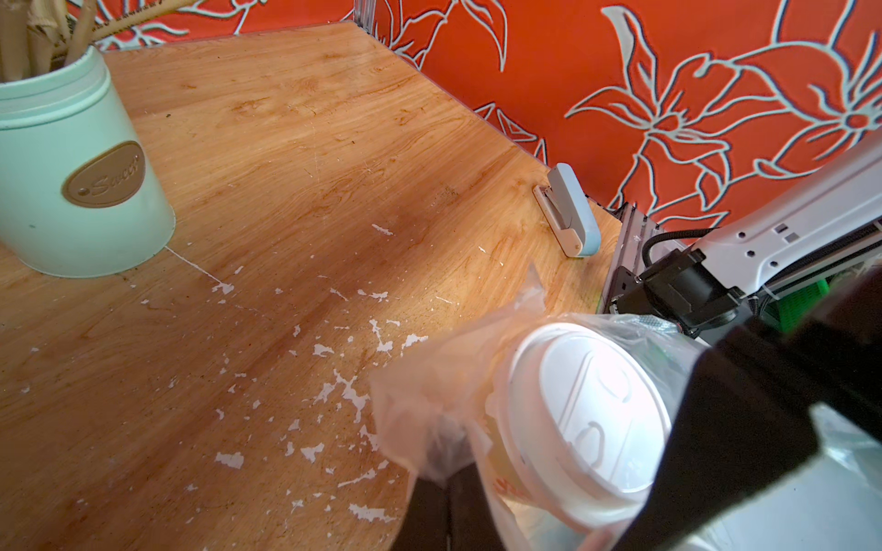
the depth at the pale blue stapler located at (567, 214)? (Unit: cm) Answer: about 50.0 cm
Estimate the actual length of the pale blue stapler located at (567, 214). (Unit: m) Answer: about 0.151 m
